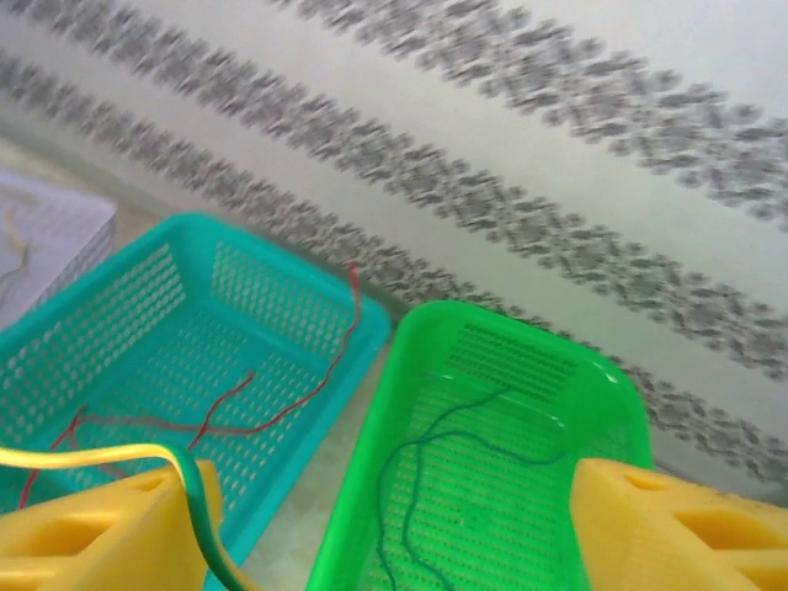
> If the teal basket at pixel x=74, y=334 were nudged away from the picture's centre line, which way would it travel, right or left?
Left
> Cutting the print down the middle and keeping only the right piece, would you still have most of the teal basket at pixel x=74, y=334?
No
